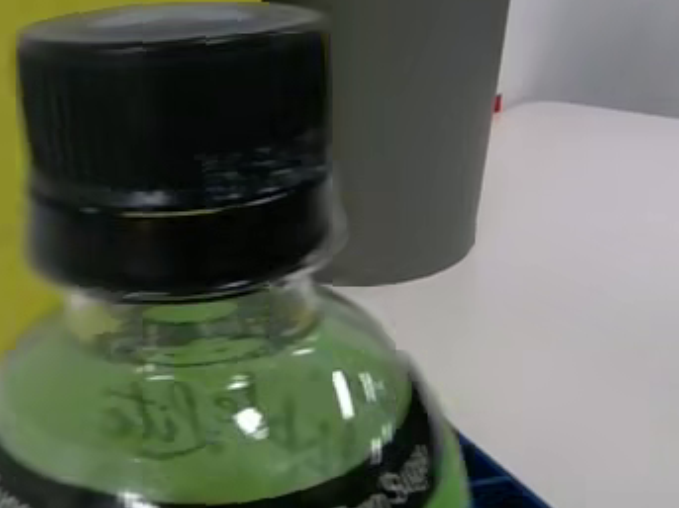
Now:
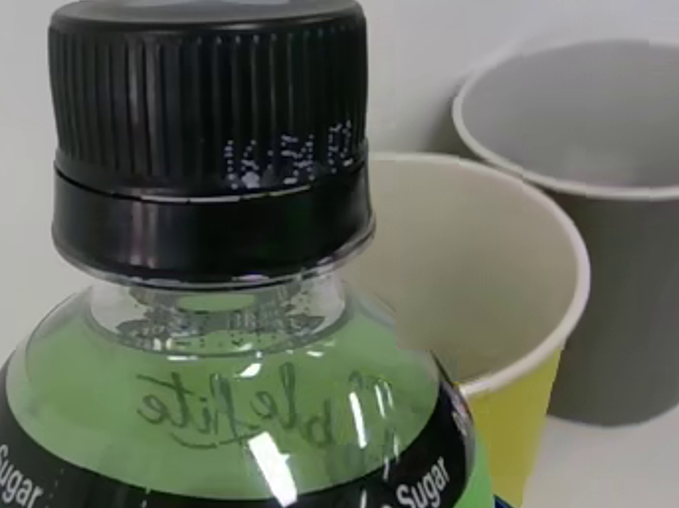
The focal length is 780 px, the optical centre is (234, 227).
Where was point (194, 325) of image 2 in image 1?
moved
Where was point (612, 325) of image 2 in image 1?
[361, 103]
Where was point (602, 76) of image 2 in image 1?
out of view
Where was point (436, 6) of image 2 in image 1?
out of view
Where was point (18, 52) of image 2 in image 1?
out of view
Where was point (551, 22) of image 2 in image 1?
out of view
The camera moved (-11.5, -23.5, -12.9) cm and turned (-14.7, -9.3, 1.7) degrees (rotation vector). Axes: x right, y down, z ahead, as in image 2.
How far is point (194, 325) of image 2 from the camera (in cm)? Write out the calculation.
In image 1: it moved, so can't triangulate
Estimated depth ≈ 9.3 cm
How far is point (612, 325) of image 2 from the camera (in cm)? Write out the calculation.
In image 1: (361, 103)
Lens distortion: small
With the camera's turn undone = (361, 103) rotated by (14.7, 9.3, -1.7) degrees = (505, -133)
Disparity in y = -133 - 325 = -458 px
Pixels from centre = -133 - 227 = -360 px
Depth = (focal length × move down - pixels from centre × move ahead) / disparity = (780 × (-23.5) - (-360) × (-12.9)) / (-458) = (-18330 - 4644) / (-458) = -22974 / (-458) = 50.2 cm
